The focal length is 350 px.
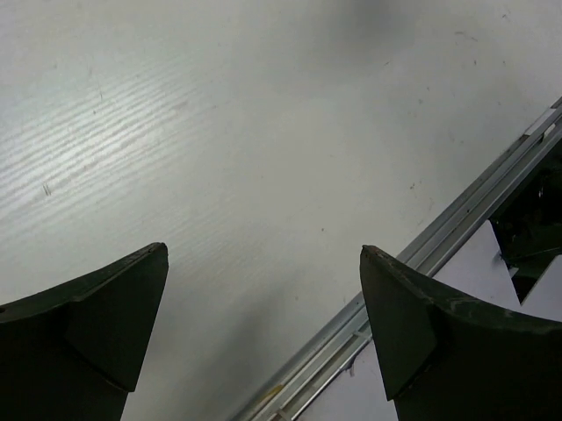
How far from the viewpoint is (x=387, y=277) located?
0.111 meters

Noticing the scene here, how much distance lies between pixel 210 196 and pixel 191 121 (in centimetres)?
5.6

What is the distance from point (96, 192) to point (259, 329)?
151mm

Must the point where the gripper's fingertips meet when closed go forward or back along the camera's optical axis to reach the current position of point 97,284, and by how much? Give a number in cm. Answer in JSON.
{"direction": "back", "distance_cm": 5.2}

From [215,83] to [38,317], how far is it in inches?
8.60

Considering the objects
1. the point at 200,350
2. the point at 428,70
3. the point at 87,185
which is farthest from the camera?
the point at 428,70

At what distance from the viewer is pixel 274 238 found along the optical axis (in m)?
0.271

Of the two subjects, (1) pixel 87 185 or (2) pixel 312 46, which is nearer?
(1) pixel 87 185

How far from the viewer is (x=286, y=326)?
0.273 metres

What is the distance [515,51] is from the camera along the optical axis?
0.407 m

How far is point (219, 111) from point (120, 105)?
0.223 ft

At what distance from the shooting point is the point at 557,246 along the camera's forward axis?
392mm

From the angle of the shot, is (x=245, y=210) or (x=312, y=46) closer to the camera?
(x=245, y=210)

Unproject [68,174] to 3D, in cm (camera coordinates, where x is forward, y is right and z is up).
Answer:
(21.4, -12.9, 2.4)

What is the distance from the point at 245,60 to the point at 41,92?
0.140 m

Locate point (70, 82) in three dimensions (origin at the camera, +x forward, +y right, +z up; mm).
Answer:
(216, -129, 83)

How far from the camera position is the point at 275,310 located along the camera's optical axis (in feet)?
0.883

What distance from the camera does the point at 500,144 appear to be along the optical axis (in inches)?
15.37

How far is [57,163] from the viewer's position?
0.212 metres

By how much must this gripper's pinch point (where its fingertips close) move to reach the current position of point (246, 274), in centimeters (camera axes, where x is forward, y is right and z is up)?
(11.1, -1.6, -2.9)

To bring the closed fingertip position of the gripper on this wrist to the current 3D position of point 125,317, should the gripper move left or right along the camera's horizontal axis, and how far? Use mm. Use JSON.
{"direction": "left", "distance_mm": 43}

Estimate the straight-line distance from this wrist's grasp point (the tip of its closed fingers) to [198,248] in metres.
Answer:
0.109

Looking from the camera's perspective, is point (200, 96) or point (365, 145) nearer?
point (200, 96)

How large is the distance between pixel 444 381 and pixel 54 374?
3.38 inches

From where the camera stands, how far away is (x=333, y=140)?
296mm

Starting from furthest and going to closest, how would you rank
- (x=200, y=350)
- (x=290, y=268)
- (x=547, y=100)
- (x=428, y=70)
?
(x=547, y=100) > (x=428, y=70) > (x=290, y=268) > (x=200, y=350)

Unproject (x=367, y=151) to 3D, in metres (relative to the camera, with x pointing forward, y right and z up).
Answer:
(0.310, 0.084, 0.056)
